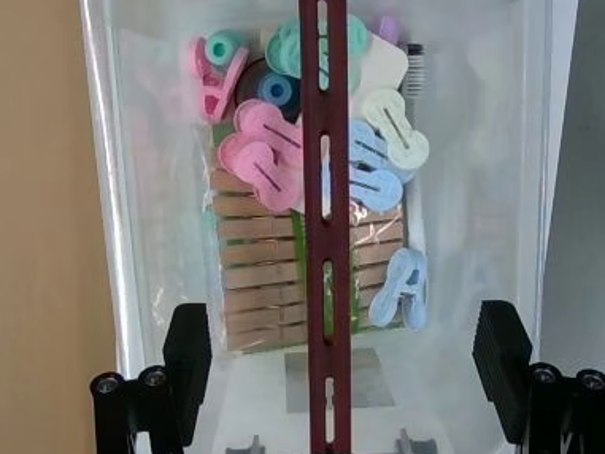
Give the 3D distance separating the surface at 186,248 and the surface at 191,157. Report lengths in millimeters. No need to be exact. Close to 61 mm.
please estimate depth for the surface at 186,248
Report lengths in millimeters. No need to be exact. Depth: 423 mm.
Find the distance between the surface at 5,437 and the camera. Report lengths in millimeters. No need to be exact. Close to 490 mm.
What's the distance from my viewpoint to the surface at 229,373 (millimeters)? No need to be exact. I'd say 405 mm.
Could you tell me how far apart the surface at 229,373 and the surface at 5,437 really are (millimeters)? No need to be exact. Around 222 mm, point to point.
